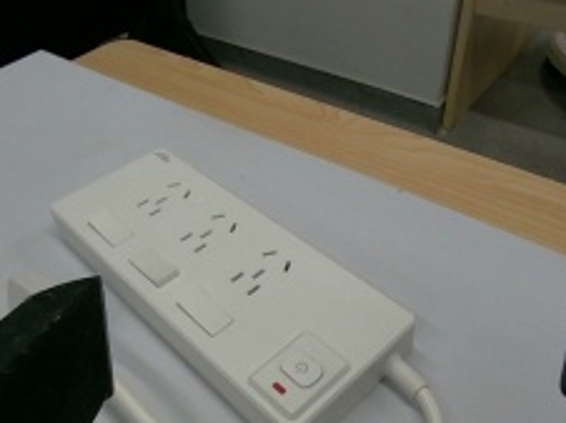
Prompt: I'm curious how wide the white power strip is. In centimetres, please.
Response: About 8.8cm

